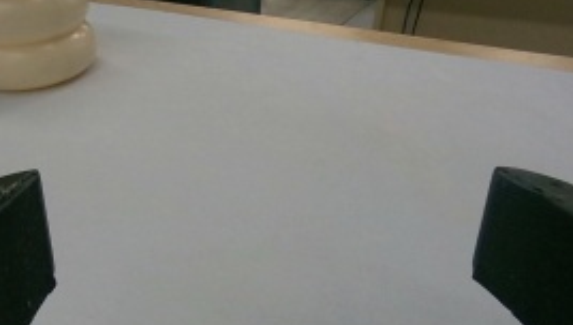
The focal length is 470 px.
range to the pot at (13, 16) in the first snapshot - 28.5 centimeters
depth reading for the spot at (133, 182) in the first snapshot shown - 23.2 centimeters
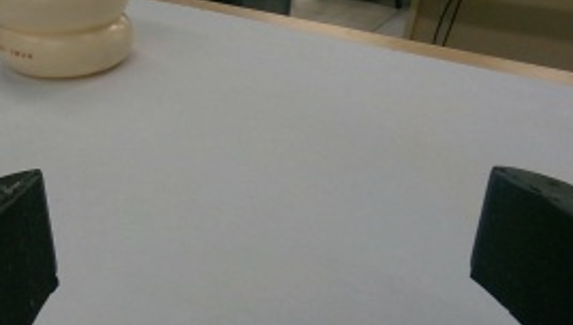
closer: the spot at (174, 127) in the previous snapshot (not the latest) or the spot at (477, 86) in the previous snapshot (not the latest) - The spot at (174, 127) in the previous snapshot (not the latest)
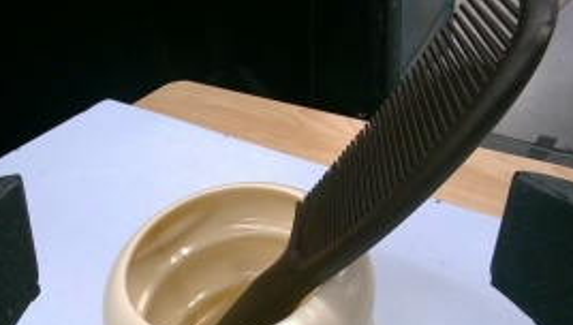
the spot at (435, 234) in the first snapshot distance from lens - 21.0 centimeters
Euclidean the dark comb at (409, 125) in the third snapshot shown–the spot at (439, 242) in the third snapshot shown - 17.8 centimeters
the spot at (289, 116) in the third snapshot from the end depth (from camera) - 30.0 centimeters
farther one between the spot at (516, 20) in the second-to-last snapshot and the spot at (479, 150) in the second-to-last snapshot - The spot at (516, 20) in the second-to-last snapshot
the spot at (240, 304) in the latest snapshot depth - 16.7 centimeters
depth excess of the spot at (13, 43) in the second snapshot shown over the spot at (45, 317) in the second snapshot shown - 15.0 centimeters
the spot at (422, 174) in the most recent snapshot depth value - 11.8 centimeters
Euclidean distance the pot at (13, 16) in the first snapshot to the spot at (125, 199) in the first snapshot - 16.2 centimeters
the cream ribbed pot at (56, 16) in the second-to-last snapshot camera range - 29.6 centimeters
